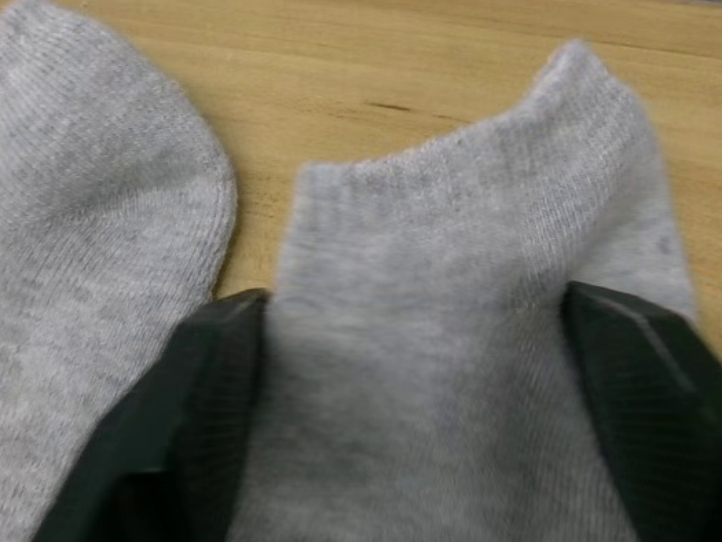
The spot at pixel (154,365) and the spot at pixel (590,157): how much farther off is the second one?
1.0 inches
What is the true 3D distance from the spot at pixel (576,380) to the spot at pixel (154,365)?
2.7 inches
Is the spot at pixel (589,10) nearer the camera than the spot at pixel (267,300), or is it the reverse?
the spot at pixel (267,300)
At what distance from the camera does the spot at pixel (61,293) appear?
3.9 inches
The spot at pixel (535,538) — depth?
3.3 inches
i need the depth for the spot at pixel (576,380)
3.6 inches
